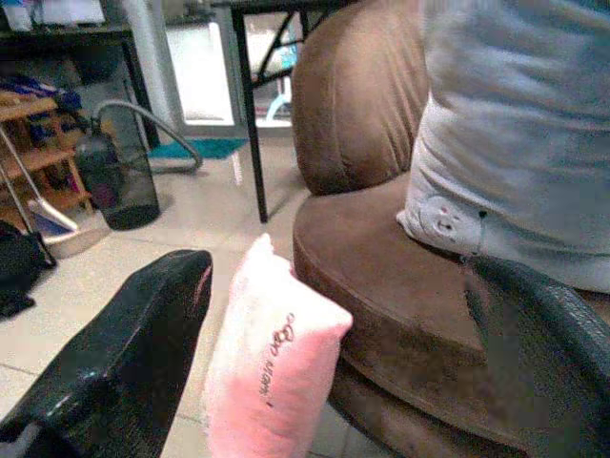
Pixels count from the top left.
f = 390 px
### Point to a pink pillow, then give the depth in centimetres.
272,363, 51.2 centimetres

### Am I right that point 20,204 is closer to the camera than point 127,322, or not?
No.

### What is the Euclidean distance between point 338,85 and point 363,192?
18.3 centimetres.

